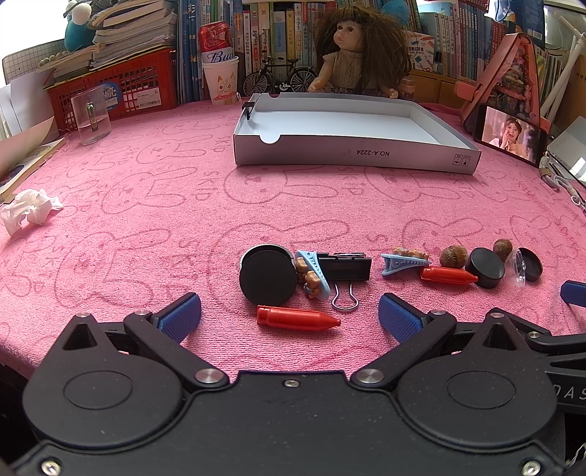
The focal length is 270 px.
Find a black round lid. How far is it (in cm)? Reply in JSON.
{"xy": [267, 273], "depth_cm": 15.6}
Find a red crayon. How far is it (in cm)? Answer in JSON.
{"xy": [297, 319], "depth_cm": 14.0}
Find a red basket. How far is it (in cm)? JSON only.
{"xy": [147, 71], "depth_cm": 47.7}
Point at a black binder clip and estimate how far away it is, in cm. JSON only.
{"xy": [338, 266], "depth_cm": 16.5}
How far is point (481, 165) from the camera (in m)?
0.324
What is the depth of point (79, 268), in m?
0.171
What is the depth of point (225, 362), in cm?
13.0
